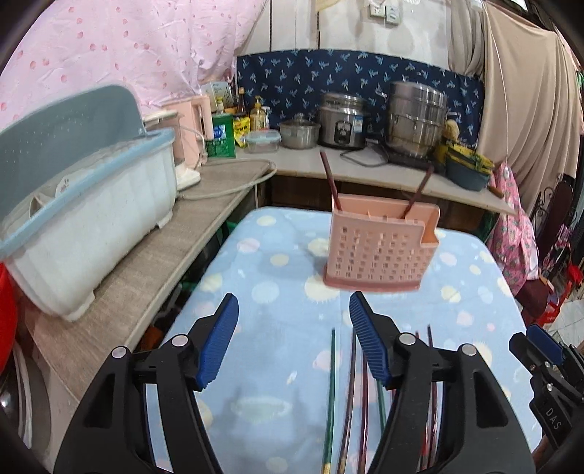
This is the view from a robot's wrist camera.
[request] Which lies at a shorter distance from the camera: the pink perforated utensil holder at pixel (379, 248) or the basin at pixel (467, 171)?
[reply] The pink perforated utensil holder
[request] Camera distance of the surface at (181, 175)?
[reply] 56.4 centimetres
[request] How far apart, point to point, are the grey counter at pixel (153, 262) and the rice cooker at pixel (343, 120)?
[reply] 88.5 centimetres
